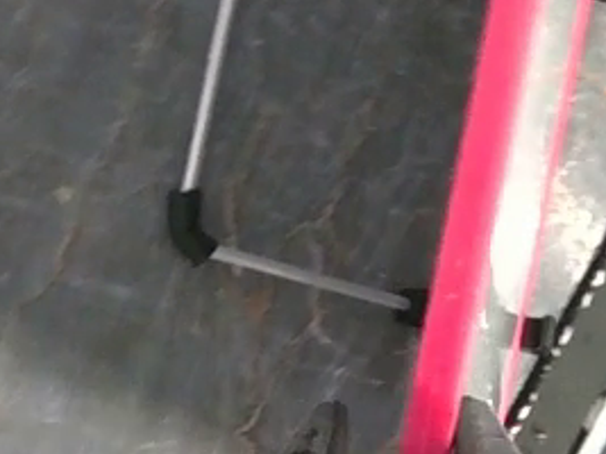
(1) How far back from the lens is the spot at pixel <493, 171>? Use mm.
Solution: About 119 mm.
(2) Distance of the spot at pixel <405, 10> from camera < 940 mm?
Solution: Yep.
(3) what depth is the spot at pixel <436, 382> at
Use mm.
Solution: About 119 mm.
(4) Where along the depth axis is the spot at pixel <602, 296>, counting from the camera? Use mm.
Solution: About 453 mm.
